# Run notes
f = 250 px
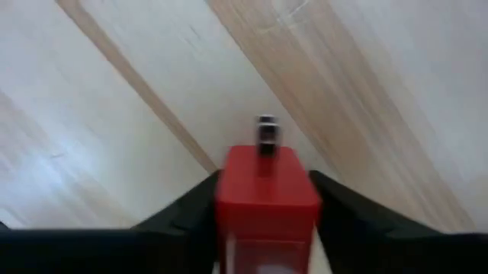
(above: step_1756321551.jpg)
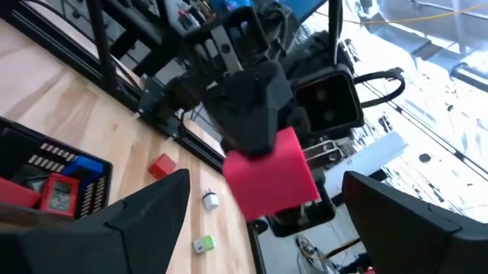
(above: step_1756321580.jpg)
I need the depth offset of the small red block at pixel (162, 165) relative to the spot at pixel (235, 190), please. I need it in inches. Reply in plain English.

Subtracting the depth of the spot at pixel (235, 190) from that of the small red block at pixel (162, 165) gives 17.0 inches.

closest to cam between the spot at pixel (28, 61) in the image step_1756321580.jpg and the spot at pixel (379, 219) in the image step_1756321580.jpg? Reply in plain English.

In the depth comparison of the spot at pixel (28, 61) in the image step_1756321580.jpg and the spot at pixel (379, 219) in the image step_1756321580.jpg, the closer one is the spot at pixel (379, 219) in the image step_1756321580.jpg.

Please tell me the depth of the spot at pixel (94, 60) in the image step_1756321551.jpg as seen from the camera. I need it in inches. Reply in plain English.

The distance between the lens and the spot at pixel (94, 60) in the image step_1756321551.jpg is 3.6 inches.

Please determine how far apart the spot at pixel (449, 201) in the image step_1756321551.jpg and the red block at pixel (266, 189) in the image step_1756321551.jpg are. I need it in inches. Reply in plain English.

The direct distance between the spot at pixel (449, 201) in the image step_1756321551.jpg and the red block at pixel (266, 189) in the image step_1756321551.jpg works out to 3.3 inches.

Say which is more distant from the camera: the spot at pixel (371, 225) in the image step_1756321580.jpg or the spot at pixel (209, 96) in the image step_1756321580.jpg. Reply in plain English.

As for the spot at pixel (371, 225) in the image step_1756321580.jpg and the spot at pixel (209, 96) in the image step_1756321580.jpg, the farther away is the spot at pixel (209, 96) in the image step_1756321580.jpg.

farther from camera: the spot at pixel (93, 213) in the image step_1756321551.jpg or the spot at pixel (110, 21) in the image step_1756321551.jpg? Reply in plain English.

Between the spot at pixel (93, 213) in the image step_1756321551.jpg and the spot at pixel (110, 21) in the image step_1756321551.jpg, the greater distance from the camera belongs to the spot at pixel (93, 213) in the image step_1756321551.jpg.

